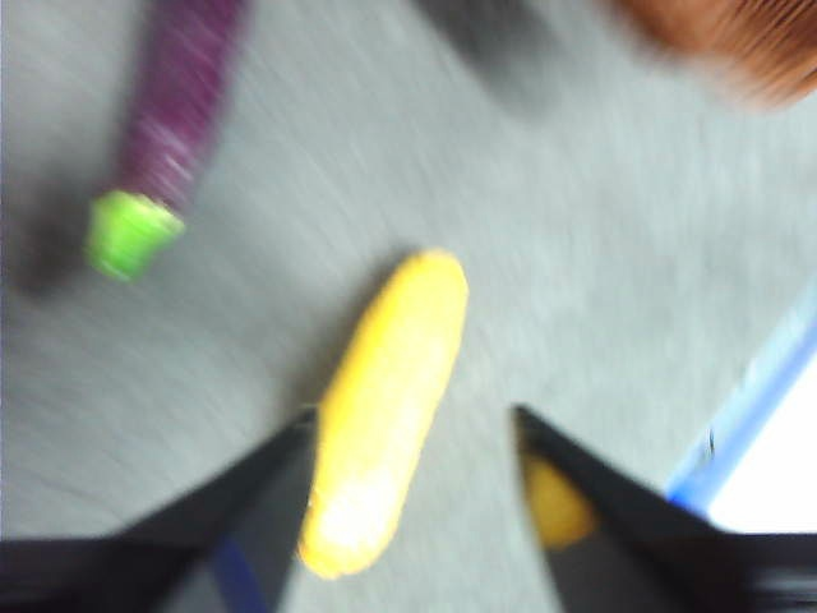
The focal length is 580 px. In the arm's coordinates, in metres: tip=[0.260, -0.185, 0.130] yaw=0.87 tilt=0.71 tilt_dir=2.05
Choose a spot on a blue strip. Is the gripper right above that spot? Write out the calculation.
Blue strip: pixel (753, 385)
Spot straight below the gripper: (348, 444)
Gap right in the picture ≈ 0.241 m
Gap up in the picture ≈ 0.040 m
Picture right, in the arm's axes = (cos(yaw), sin(yaw)) = (cos(0.87), sin(0.87)) = (0.645, 0.764)
Picture up, in the arm's axes = (-sin(yaw), cos(yaw)) = (-0.764, 0.645)
Move = gap right × picture right + gap up × picture up = 0.241 × (0.645, 0.764) + 0.040 × (-0.764, 0.645) = (0.125, 0.210) m
New position = tip + move = (0.260, -0.185) + (0.125, 0.210) = (0.385, 0.025) m
Distance to move = √(0.125² + 0.210²) = 0.244 m
Lined up (within 0.02 m)? 0.244 ≥ 0.02, so no
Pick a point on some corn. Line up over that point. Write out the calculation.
Corn: pixel (384, 409)
Spot straight below the gripper: (348, 444)
Gap right in the picture ≈ 0.014 m
Gap up in the picture ≈ 0.013 m
Picture right, in the arm's axes = (cos(yaw), sin(yaw)) = (cos(0.87), sin(0.87)) = (0.645, 0.764)
Picture up, in the arm's axes = (-sin(yaw), cos(yaw)) = (-0.764, 0.645)
Move = gap right × picture right + gap up × picture up = 0.014 × (0.645, 0.764) + 0.013 × (-0.764, 0.645) = (-0.001, 0.019) m
New position = tip + move = (0.260, -0.185) + (-0.001, 0.019) = (0.259, -0.166) m
Distance to move = √((-0.001)² + 0.019²) = 0.019 m
Lined up to begin with (within 0.02 m)? 0.019 < 0.02, so yes
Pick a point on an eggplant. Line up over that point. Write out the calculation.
Eggplant: pixel (180, 115)
Spot straight below the gripper: (348, 444)
Gap right in the picture ≈ -0.068 m
Gap up in the picture ≈ 0.123 m
Picture right, in the arm's axes = (cos(yaw), sin(yaw)) = (cos(0.87), sin(0.87)) = (0.645, 0.764)
Picture up, in the arm's axes = (-sin(yaw), cos(yaw)) = (-0.764, 0.645)
Move = gap right × picture right + gap up × picture up = -0.068 × (0.645, 0.764) + 0.123 × (-0.764, 0.645) = (-0.138, 0.027) m
New position = tip + move = (0.260, -0.185) + (-0.138, 0.027) = (0.122, -0.158) m
Distance to move = √((-0.138)² + 0.027²) = 0.141 m
Lined up to begin with (within 0.02 m)? 0.141 ≥ 0.02, so no
